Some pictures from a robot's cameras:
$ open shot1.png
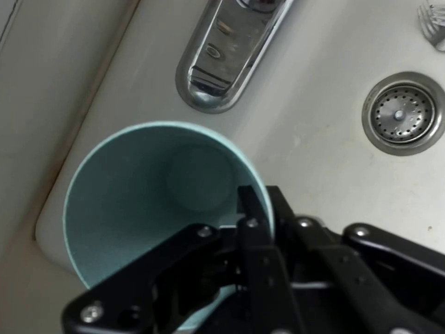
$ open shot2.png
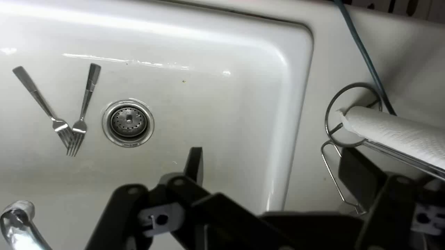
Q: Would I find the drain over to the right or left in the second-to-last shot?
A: Right
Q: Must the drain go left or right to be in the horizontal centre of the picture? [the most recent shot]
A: Right
